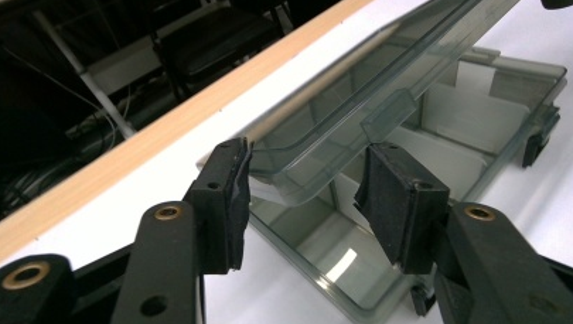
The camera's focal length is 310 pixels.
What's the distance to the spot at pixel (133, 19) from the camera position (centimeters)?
152.2 centimeters
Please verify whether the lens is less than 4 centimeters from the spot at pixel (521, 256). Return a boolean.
false
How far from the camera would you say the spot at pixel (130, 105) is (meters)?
1.807 meters
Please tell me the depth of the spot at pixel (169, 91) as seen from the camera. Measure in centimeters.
181.9 centimeters
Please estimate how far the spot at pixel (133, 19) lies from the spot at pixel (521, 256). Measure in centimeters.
182.6 centimeters
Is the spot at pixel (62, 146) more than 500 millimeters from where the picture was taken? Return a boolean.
true
